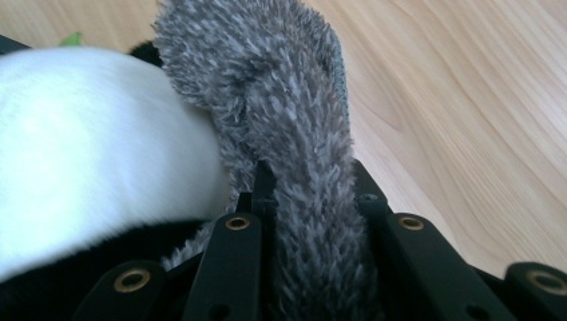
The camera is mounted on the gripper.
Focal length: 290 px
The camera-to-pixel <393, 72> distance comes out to 197 mm.
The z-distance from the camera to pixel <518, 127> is 181 mm.
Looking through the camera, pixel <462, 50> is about 195 mm away.
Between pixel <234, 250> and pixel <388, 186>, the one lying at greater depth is pixel <388, 186>.
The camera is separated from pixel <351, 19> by 208 mm.
